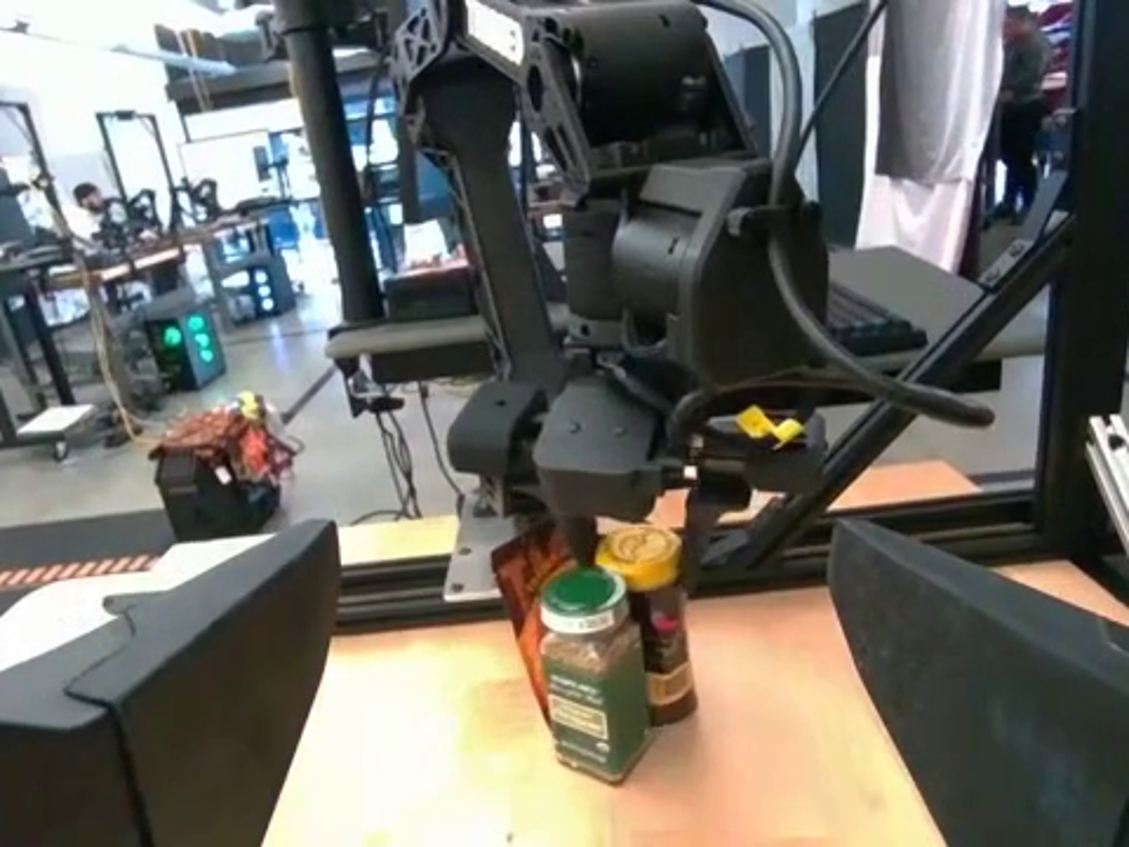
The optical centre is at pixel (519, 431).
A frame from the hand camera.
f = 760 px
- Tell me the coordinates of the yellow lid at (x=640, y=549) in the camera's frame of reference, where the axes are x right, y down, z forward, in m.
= (0.066, 0.064, 0.411)
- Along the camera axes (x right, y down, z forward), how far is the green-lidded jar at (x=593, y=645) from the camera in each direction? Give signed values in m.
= (0.037, 0.106, 0.378)
